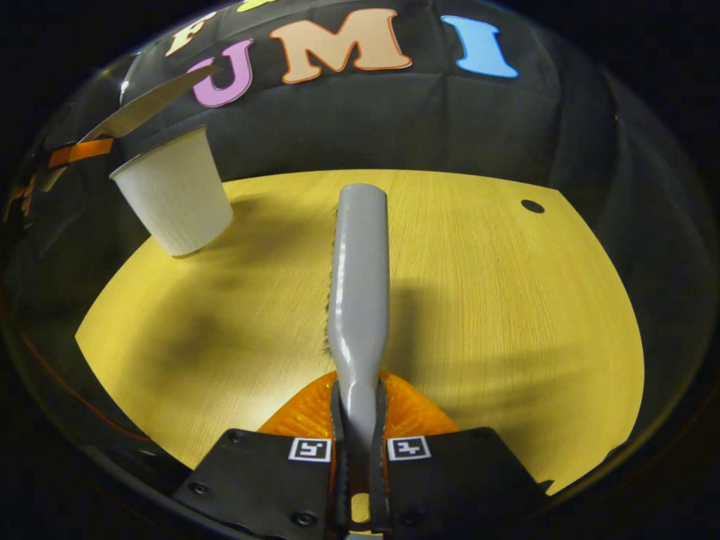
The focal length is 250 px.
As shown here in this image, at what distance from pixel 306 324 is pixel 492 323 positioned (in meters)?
0.186

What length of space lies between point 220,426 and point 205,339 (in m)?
0.114

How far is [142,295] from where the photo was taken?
0.292 metres

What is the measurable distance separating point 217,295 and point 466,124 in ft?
1.966

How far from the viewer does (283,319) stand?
0.241 metres

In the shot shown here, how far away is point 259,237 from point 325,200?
139 mm

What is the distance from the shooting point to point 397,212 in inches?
14.56

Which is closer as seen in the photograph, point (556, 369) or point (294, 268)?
point (556, 369)

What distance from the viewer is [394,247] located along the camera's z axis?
1.012 ft

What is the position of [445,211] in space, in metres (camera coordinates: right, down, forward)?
(0.134, -0.106, 0.364)

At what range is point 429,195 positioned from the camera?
408 millimetres

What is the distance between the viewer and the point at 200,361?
0.205m

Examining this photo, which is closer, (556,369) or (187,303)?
(556,369)

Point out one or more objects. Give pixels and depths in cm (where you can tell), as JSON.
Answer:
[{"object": "dustpan", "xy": [140, 109]}, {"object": "small grey broom", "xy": [359, 277], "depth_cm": 13.0}, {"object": "yellow desktop", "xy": [493, 300], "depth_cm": 23.5}, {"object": "bin", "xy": [174, 199], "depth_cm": 28.4}]

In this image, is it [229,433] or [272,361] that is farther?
[272,361]

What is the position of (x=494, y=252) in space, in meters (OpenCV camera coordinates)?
(0.176, -0.030, 0.290)

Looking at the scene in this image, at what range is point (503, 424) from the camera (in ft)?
0.456

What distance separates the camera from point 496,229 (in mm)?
324
